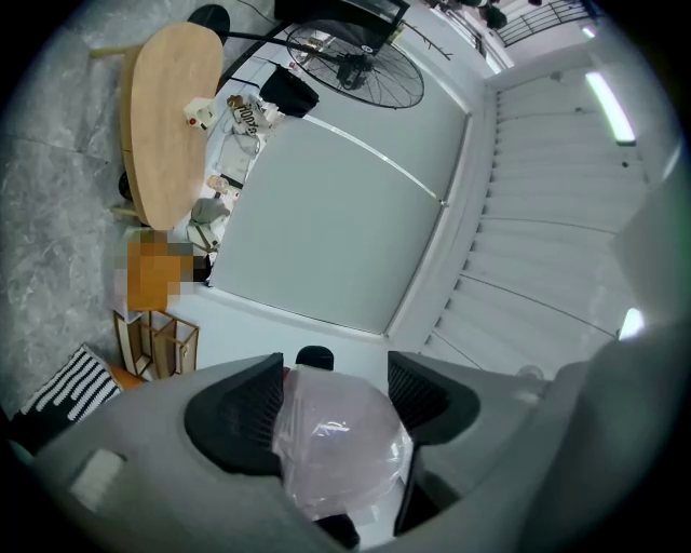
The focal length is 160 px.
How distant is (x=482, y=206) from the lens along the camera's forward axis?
1574 mm

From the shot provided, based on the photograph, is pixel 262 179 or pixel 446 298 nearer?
pixel 262 179

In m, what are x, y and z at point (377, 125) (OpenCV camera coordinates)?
(0.366, -1.581, 1.350)

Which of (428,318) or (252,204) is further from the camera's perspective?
(428,318)

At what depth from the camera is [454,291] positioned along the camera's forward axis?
169.5 cm

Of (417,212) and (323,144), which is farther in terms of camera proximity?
(417,212)

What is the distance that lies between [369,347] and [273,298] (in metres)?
1.109

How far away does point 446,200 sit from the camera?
1.746 meters

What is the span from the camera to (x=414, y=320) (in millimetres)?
1768

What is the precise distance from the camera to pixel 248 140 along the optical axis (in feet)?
3.051

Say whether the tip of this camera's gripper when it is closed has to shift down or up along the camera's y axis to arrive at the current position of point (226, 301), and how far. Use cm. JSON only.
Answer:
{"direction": "down", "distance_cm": 18.1}

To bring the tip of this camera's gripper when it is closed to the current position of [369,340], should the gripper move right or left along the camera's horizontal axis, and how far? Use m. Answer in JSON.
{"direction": "right", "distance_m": 0.286}

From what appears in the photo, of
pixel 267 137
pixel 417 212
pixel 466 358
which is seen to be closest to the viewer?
pixel 267 137

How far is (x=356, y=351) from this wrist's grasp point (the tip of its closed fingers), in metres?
1.682

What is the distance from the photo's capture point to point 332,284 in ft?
5.194

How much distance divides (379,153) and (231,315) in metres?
2.065

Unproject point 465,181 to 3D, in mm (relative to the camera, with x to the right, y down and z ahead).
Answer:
(1529, -1152, 1575)

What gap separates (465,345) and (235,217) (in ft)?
8.170

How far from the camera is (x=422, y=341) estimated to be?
1.751 meters

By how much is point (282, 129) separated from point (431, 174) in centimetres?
169.8

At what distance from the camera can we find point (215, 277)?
1245 millimetres

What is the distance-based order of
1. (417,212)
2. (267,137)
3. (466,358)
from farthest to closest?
(417,212), (466,358), (267,137)

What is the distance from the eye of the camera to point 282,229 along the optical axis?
4.404 ft

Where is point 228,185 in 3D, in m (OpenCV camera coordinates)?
(-0.924, -0.722, 1.056)

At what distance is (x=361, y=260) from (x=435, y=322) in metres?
1.171

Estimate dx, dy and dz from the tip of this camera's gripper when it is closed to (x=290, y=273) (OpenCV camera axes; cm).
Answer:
(-48.2, -5.9, 133.6)

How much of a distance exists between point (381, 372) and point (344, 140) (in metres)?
2.578
